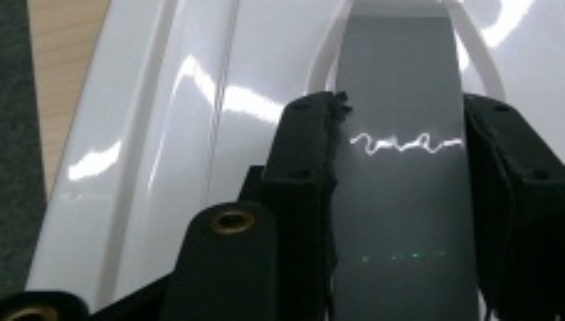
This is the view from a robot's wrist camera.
Operator: Quick one: depth of point 8,127?
1. 119 mm 2. 476 mm 3. 238 mm 4. 953 mm
Robot: 4
Operator: what is distance between point 90,97 and point 233,55
1. 60 mm 2. 40 mm
Robot: 2
Operator: Tell me the distance from the camera to point 233,55.
1. 276 mm 2. 492 mm 3. 155 mm
Robot: 3
Operator: What's the distance from my viewpoint to point 329,3?
1. 161 mm 2. 74 mm
Robot: 1
Operator: Distance of point 92,30 from the lens?
1. 281 mm 2. 163 mm
Robot: 1
Operator: Estimate the camera's range to point 3,198.
1. 1401 mm 2. 578 mm 3. 900 mm 4. 372 mm
Robot: 3
Operator: Work out how far point 90,97 is from the camera's viewpoint.
1. 224 mm 2. 134 mm 3. 374 mm
Robot: 2
